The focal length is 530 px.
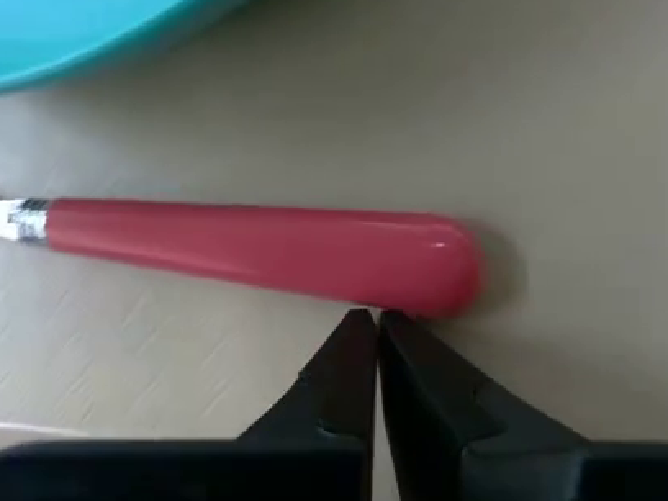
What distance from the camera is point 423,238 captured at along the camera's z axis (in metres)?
0.10

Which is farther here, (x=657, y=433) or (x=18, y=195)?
(x=18, y=195)

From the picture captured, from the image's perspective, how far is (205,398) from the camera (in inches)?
4.78

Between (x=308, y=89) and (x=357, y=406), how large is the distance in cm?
7.1

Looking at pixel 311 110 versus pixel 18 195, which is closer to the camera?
pixel 311 110

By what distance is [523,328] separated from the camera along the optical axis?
0.10 meters

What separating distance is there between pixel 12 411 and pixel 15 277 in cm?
3.6

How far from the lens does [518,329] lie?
101 mm

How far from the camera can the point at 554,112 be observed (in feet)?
0.32

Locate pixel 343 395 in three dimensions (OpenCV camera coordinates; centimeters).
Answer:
(0.1, 1.9, 7.0)

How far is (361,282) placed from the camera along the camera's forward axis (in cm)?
10.3

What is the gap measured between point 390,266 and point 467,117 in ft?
0.11

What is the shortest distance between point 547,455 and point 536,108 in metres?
0.08

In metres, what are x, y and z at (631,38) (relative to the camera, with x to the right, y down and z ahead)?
(0.054, -0.038, 0.094)

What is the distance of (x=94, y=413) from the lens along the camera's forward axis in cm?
13.2

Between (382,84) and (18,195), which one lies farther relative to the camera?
(18,195)

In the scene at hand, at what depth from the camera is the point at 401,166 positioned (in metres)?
0.11

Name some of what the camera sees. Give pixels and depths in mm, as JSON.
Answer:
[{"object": "tray", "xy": [632, 143], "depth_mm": 94}, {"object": "fork", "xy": [257, 249], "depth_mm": 109}]
